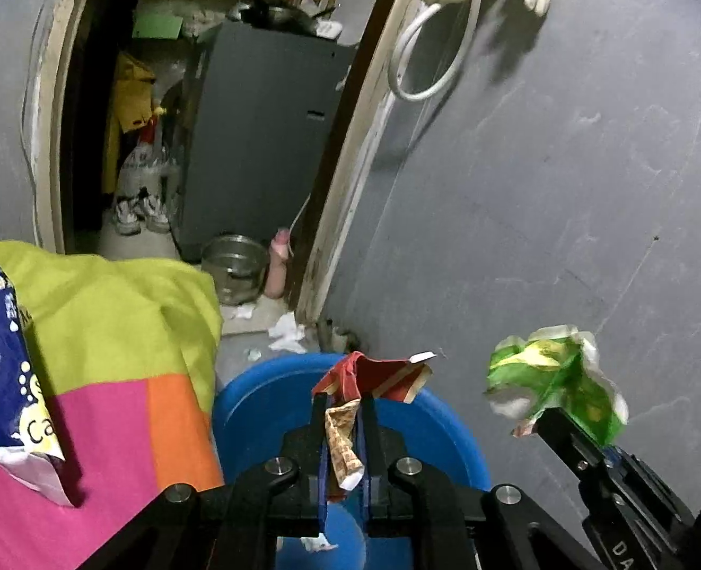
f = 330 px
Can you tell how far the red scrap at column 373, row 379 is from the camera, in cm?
~12.7cm

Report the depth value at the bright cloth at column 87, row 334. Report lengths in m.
~0.143m

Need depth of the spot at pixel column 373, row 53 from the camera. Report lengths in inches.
~25.1in

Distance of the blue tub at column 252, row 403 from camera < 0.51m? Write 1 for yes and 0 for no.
1

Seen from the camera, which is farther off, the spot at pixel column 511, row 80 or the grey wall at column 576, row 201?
The spot at pixel column 511, row 80

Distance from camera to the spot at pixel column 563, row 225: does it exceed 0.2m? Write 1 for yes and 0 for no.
1

